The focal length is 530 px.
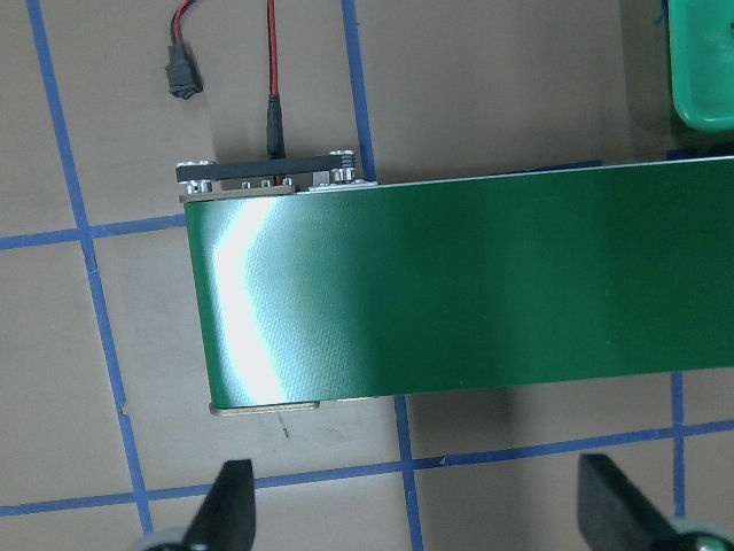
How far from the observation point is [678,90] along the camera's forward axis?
393 mm

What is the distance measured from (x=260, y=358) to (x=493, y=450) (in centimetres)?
22.9

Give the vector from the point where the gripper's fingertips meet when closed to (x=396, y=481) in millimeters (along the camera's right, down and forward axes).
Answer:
(11, 125, 315)

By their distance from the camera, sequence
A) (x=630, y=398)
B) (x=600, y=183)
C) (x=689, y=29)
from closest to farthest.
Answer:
(x=600, y=183) < (x=689, y=29) < (x=630, y=398)

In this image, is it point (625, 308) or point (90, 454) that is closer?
point (625, 308)

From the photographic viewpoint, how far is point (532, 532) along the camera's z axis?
19.04 inches

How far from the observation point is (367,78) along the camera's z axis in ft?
1.36

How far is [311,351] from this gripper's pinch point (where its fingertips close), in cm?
22.2

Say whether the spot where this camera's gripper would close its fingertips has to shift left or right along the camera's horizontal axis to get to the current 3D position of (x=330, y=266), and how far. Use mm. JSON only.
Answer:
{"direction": "left", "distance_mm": 39}

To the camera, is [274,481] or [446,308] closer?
[446,308]

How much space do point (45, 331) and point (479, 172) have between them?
38.7cm

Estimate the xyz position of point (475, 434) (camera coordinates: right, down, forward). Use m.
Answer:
(0.092, 0.138, 0.467)

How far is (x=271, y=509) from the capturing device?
0.48m

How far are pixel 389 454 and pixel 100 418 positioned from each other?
255 millimetres

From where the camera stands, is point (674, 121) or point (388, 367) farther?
point (674, 121)

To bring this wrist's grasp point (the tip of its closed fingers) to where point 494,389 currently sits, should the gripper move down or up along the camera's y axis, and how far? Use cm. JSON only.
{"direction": "down", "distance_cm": 3.9}

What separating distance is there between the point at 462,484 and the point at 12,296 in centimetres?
42.0

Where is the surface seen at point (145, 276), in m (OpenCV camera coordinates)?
(-0.187, -0.001, 0.442)

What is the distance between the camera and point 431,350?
14.76 inches

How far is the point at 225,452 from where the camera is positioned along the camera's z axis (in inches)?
18.51

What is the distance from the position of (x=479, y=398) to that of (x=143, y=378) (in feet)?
0.95

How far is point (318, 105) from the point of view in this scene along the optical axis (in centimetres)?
41.9

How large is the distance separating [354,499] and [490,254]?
262 mm

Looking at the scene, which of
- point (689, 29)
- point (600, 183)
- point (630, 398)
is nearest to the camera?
point (600, 183)

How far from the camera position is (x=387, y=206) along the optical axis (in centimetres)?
35.9

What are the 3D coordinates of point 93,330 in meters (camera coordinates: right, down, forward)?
(-0.234, 0.044, 0.450)

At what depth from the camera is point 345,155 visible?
1.262 feet
